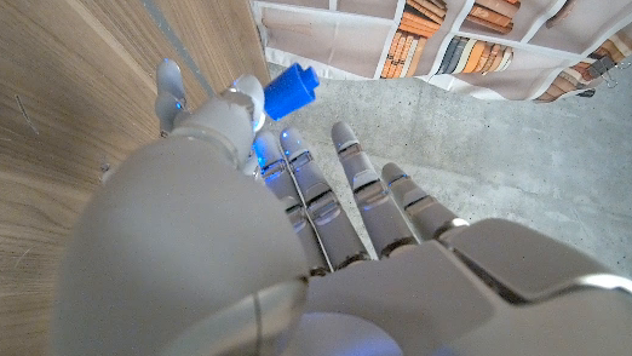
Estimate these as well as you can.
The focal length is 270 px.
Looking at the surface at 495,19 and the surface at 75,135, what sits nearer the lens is the surface at 75,135.
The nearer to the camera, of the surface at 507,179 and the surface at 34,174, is the surface at 34,174.
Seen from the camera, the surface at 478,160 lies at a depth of 34.2 in.
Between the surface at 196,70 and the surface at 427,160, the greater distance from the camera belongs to the surface at 427,160.
